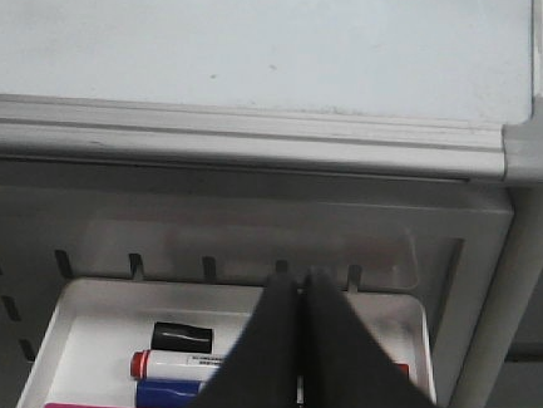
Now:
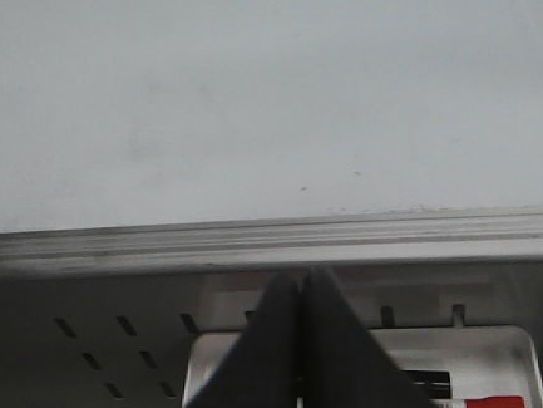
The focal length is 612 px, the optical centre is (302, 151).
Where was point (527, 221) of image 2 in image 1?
[439, 132]
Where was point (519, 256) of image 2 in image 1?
[428, 166]
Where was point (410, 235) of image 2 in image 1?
[320, 135]
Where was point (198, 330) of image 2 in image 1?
[73, 274]
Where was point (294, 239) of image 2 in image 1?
[195, 126]
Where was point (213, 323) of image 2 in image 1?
[93, 265]
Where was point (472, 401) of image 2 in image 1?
hidden
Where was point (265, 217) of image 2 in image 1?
[166, 102]
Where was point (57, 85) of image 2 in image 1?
out of view
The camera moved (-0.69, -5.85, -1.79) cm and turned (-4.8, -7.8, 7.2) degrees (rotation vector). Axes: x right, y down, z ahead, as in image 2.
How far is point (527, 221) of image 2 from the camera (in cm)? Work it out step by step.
Same point in image 1: (439, 132)
Lens distortion: small
Without the rotation = (439, 132) rotated by (4.8, 7.8, -7.2) degrees = (524, 55)
Shift in y = 55 - 221 = -166 px
Pixels from centre = 55 - 151 = -96 px
Depth = (focal length * move down - pixels from centre * move ahead) / shift = (612 * (-5.85) - (-96) * (-1.79)) / (-166) = (-3580.2 - 171.84) / (-166) = -3752.04 / (-166) = 22.6 cm
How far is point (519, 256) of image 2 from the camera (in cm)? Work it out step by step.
Same point in image 1: (428, 166)
Lens distortion: small
Without the rotation = (428, 166) rotated by (4.8, 7.8, -7.2) degrees = (516, 92)
Shift in y = 92 - 256 = -164 px
Pixels from centre = 92 - 151 = -59 px
Depth = (focal length * move down - pixels from centre * move ahead) / shift = (612 * (-5.85) - (-59) * (-1.79)) / (-164) = (-3580.2 - 105.61) / (-164) = -3685.81 / (-164) = 22.5 cm
